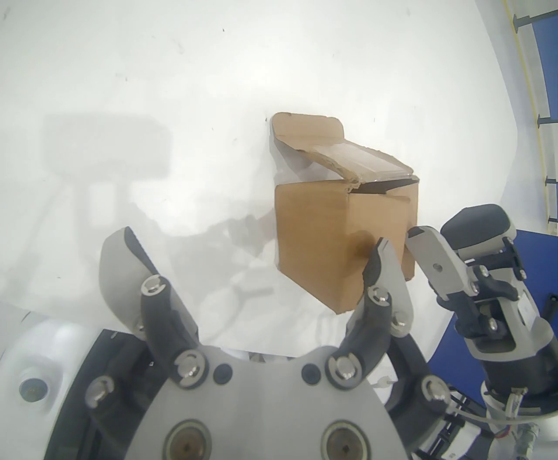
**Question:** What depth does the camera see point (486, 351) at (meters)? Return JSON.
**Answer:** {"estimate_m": 0.130}

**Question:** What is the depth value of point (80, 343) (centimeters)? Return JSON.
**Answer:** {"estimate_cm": 13.8}

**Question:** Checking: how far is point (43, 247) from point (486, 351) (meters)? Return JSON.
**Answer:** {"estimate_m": 0.299}

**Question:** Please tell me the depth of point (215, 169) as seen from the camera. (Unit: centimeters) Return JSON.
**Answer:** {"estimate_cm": 15.8}

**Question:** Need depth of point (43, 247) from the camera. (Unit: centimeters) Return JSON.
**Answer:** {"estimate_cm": 12.0}

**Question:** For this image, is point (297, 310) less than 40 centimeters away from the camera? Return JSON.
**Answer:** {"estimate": true}

